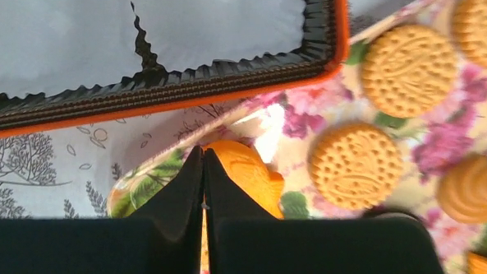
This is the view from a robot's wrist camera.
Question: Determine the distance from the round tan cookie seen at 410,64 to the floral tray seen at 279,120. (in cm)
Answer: The distance from the round tan cookie seen at 410,64 to the floral tray seen at 279,120 is 7.2 cm.

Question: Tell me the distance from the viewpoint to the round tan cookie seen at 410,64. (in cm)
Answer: The picture puts the round tan cookie seen at 410,64 at a depth of 17.9 cm.

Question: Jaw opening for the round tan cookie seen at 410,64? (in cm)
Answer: The physical width of the round tan cookie seen at 410,64 comes out to 4.7 cm.

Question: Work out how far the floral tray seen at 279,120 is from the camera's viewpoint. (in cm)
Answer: By my estimate, the floral tray seen at 279,120 is 19.3 cm from the camera.

